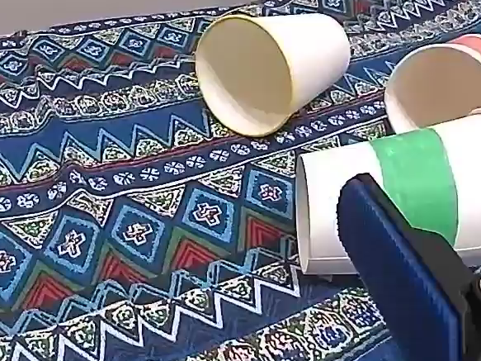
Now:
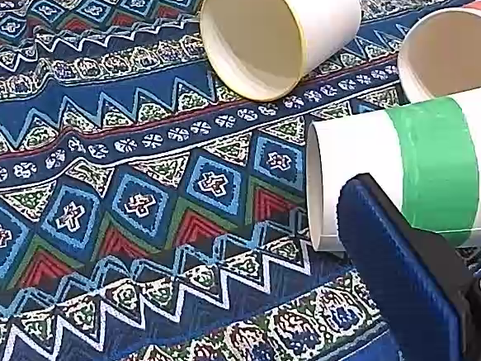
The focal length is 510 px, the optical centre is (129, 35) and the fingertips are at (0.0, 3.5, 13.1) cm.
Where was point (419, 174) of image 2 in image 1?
[399, 200]
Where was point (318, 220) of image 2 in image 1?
[306, 246]
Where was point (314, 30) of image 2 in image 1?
[304, 69]
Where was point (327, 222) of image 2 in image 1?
[316, 244]
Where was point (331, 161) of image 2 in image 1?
[317, 191]
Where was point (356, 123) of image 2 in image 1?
[341, 153]
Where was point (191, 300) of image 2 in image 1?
[187, 320]
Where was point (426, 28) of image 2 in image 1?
[411, 64]
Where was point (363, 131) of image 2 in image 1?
[349, 160]
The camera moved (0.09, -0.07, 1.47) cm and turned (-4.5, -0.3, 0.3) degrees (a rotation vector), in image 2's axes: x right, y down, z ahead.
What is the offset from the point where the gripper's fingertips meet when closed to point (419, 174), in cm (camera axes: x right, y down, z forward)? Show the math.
In image 1: (399, 200)
Lens distortion: too large to triangulate
Depth by eye ≈ 15.3 cm
Right of the camera ≈ 10.1 cm
Down from the camera ≈ 4.9 cm
From the fingertips = (right, down, depth) − fingertips = (10.1, 4.9, 15.3) − (0.0, 3.5, 13.1) = (10.1, 1.4, 2.2) cm
Would the fingertips close on that exact spot? no
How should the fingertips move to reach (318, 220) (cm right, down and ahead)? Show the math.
In image 1: (306, 246)
Lens distortion: too large to triangulate
Depth by eye ≈ 18.2 cm
Right of the camera ≈ 7.4 cm
Down from the camera ≈ 7.3 cm
From the fingertips = (right, down, depth) − fingertips = (7.4, 7.3, 18.2) − (0.0, 3.5, 13.1) = (7.4, 3.8, 5.1) cm
Would the fingertips close on that exact spot? no
